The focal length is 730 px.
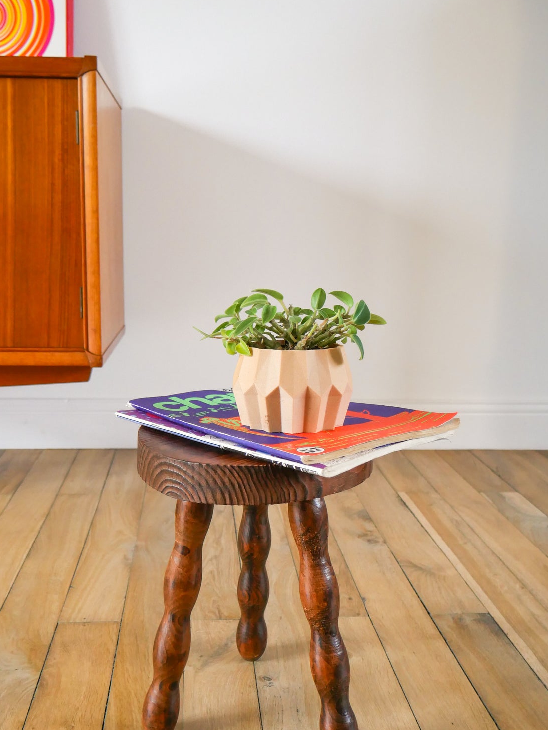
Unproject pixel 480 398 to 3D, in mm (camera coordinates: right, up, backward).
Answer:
(630, -102, -2255)

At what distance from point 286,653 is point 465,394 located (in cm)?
131

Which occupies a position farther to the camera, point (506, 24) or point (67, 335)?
point (506, 24)

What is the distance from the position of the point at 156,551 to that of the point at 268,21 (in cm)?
146

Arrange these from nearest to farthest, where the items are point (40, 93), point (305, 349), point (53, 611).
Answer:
point (305, 349) < point (53, 611) < point (40, 93)

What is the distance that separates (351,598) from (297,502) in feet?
1.73

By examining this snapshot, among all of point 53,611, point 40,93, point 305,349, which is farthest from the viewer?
point 40,93

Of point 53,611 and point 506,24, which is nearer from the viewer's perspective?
point 53,611

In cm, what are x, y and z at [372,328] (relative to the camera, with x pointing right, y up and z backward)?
(29, 11, -220)

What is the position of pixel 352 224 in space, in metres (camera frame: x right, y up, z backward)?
(0.23, 0.41, -2.15)

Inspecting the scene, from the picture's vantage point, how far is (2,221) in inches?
62.2

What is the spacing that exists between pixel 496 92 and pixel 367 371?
88 centimetres

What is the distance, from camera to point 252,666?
1101 mm

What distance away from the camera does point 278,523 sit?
5.37ft

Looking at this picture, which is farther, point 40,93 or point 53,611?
point 40,93

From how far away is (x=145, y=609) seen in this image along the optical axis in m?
1.25

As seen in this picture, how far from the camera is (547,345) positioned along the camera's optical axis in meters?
2.25

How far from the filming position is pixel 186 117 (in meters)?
2.06

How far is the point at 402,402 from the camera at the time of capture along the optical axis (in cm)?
225

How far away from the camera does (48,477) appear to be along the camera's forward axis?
1.90 meters

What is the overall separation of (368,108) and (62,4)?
34.7 inches

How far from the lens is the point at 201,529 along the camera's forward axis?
89cm

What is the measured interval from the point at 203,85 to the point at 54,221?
718mm
